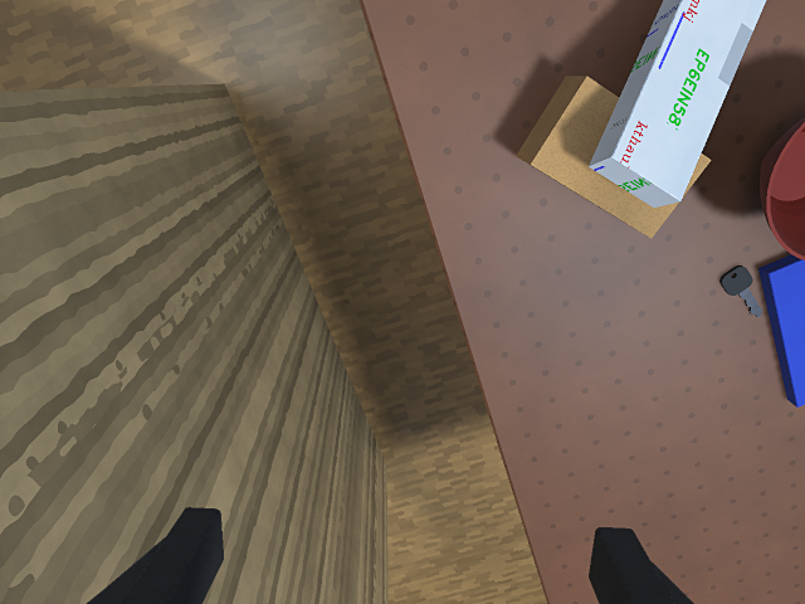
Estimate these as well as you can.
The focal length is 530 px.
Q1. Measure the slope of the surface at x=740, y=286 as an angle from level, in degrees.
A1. 2 deg.

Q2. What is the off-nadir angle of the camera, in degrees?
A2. 23 deg.

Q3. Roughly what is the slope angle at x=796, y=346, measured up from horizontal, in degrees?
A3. 0 deg.

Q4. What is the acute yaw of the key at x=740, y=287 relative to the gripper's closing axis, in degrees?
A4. 48 deg.

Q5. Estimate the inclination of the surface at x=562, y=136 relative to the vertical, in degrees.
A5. 90 deg.

